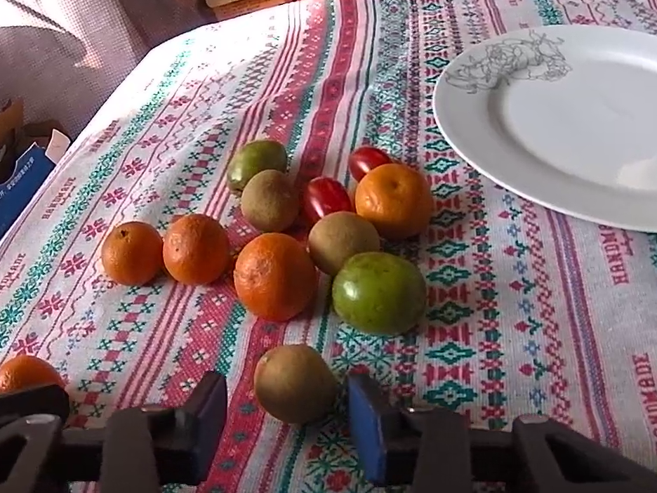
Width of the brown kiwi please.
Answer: 1.0 inches
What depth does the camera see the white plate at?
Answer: 8.8 inches
